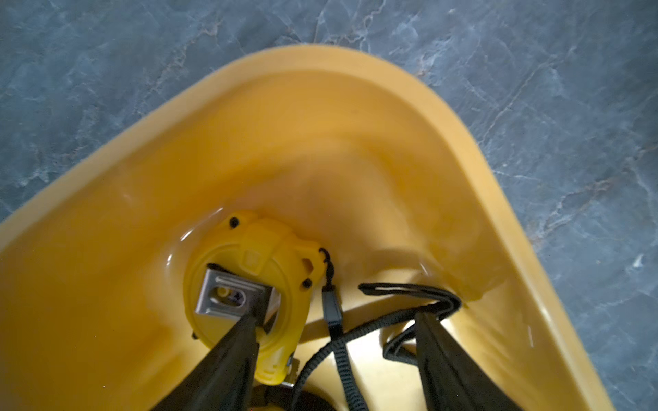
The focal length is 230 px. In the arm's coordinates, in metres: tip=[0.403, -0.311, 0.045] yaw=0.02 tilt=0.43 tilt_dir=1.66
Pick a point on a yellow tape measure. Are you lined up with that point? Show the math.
Yellow tape measure: pixel (256, 256)
Where the gripper would land: (333, 299)
Gap right in the picture ≈ -0.033 m
Gap up in the picture ≈ 0.027 m
Picture right, in the arm's axes = (cos(yaw), sin(yaw)) = (cos(0.02), sin(0.02)) = (1.000, 0.020)
Picture up, in the arm's axes = (-sin(yaw), cos(yaw)) = (-0.020, 1.000)
Move = gap right × picture right + gap up × picture up = -0.033 × (1.000, 0.020) + 0.027 × (-0.020, 1.000) = (-0.034, 0.026) m
Target = tip + move = (0.403, -0.311) + (-0.034, 0.026) = (0.369, -0.285) m
Distance to move = √((-0.034)² + 0.026²) = 0.043 m
Lined up (within 0.02 m)? 0.043 ≥ 0.02, so no
